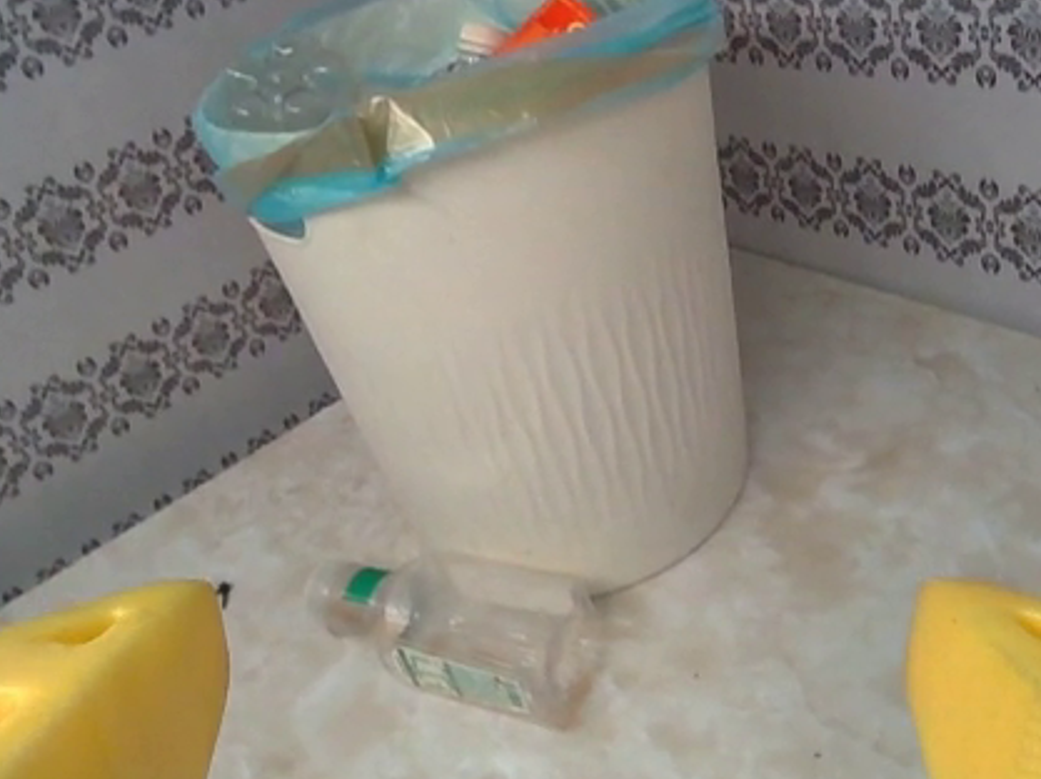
### Determine whether the bottle at x=475, y=632 is wider than 0.03 meters. Yes or no?
Yes

### What's your best estimate of how long the bottle at x=475, y=632 is? (in m) Leave out the unit.
0.16

